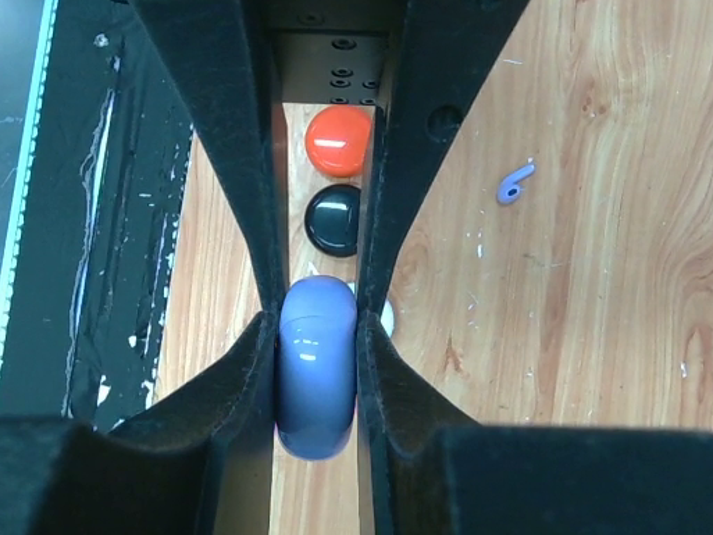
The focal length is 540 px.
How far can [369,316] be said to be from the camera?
0.143 meters

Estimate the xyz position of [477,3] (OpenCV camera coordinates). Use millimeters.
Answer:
(21, -46, 93)

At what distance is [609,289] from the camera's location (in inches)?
14.24

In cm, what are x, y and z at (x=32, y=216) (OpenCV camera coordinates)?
(-23.8, -3.8, 38.8)

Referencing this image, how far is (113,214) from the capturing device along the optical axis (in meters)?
0.386

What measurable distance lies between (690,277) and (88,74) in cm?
44.3

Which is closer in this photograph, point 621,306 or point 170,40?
point 170,40

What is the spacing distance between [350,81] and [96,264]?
30.2 cm

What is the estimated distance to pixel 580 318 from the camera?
0.363 metres

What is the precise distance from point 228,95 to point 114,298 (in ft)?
1.040

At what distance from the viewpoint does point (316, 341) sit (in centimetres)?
12.8

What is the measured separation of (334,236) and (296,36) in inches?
9.13

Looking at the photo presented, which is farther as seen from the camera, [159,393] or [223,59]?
[159,393]

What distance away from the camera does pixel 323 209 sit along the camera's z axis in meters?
0.356

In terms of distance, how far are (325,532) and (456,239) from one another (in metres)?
0.219

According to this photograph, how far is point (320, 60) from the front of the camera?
0.139m

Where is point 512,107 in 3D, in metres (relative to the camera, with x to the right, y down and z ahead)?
(0.106, -0.109, 0.369)

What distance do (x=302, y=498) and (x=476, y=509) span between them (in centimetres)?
37.0

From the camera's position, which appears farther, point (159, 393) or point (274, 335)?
point (159, 393)

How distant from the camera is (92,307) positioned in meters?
0.385

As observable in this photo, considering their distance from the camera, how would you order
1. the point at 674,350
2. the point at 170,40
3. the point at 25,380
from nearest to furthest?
the point at 170,40
the point at 674,350
the point at 25,380

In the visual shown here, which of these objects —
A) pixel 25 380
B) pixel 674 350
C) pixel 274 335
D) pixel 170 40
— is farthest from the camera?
pixel 25 380

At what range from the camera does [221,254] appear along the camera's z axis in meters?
0.381
